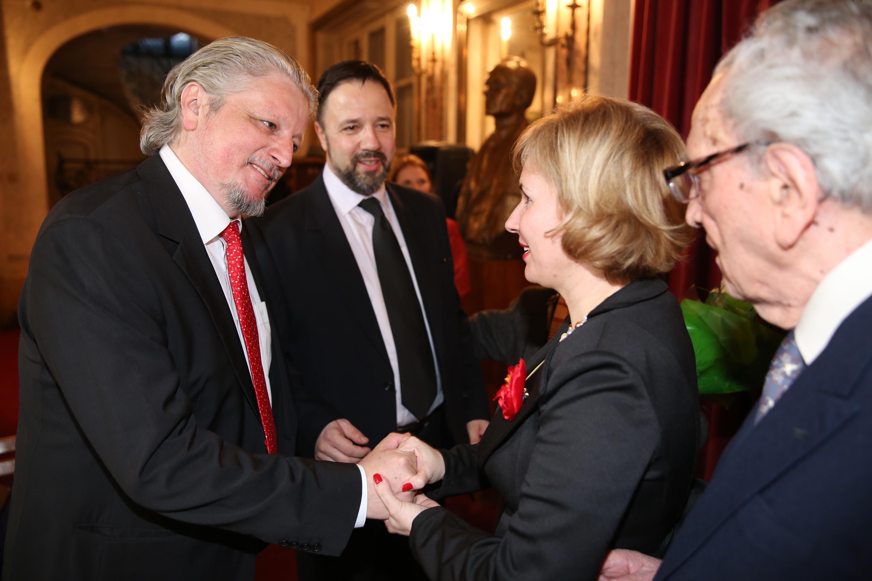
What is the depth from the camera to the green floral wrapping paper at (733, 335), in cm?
145.4
